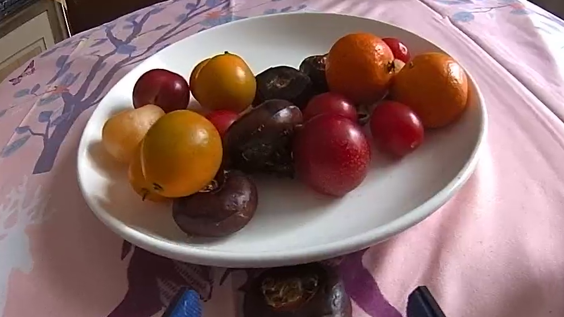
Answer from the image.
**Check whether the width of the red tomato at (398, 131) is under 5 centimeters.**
yes

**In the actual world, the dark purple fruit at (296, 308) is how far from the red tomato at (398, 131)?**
approximately 10.7 centimeters

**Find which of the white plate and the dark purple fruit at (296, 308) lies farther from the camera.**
the white plate

